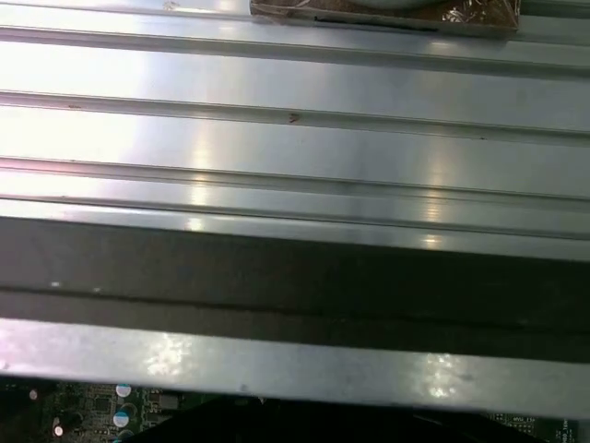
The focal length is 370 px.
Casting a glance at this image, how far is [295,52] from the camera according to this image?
22.3 centimetres

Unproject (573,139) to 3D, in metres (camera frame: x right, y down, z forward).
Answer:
(0.174, -0.053, 0.224)

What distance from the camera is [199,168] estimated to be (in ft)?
0.719

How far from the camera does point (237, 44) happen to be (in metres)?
0.222

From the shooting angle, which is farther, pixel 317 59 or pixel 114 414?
pixel 317 59

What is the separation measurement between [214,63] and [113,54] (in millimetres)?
61

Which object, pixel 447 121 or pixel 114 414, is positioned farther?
pixel 447 121

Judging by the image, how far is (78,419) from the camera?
0.614 feet

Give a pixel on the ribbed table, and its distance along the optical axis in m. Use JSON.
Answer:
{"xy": [295, 138], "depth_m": 0.222}

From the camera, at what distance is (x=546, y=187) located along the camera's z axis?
0.724 ft

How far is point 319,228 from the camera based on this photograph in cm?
22.1

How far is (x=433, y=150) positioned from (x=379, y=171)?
0.036 meters

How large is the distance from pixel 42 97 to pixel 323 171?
17.6 cm

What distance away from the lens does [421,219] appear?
0.221 m

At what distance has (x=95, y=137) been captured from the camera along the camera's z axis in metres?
0.219

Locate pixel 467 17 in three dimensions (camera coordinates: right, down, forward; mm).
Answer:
(103, -123, 213)

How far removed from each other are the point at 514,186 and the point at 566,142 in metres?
0.045
